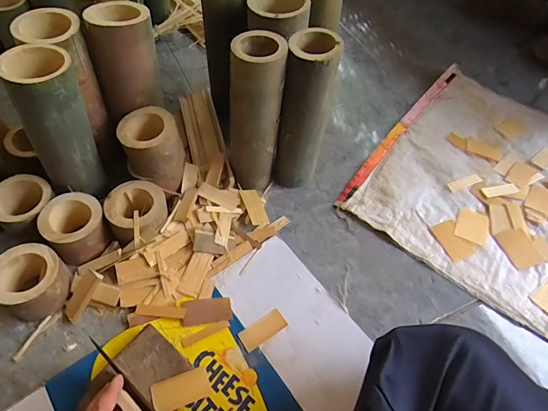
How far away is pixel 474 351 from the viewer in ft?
1.343

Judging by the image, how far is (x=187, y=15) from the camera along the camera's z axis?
3.221 feet

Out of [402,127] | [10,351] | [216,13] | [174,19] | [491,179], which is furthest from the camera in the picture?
[174,19]

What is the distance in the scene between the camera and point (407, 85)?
3.197 ft

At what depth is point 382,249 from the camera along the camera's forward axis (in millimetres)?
663

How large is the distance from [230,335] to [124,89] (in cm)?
41.4

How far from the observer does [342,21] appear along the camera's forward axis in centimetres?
108.3

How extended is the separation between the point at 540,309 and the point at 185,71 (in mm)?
880

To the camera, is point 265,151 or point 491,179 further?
point 491,179

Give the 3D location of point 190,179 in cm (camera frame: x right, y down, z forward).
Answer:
(-15.7, -4.9, 68.9)

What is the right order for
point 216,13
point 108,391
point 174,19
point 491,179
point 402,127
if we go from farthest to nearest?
1. point 174,19
2. point 402,127
3. point 491,179
4. point 216,13
5. point 108,391

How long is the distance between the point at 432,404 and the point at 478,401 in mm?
45

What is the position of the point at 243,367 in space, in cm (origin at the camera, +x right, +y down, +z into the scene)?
(-4.4, 22.6, 53.0)

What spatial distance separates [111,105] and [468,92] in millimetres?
835

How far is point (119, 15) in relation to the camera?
20.97 inches

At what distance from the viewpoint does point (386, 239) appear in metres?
0.674

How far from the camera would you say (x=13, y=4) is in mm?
747

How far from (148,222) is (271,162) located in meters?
0.238

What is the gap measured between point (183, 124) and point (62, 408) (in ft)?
1.744

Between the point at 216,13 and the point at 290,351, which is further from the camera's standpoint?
the point at 216,13

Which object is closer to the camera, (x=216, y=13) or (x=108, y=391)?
(x=108, y=391)

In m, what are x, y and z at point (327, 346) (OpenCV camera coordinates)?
(0.078, 0.205, 0.556)

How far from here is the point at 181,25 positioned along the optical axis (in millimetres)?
984
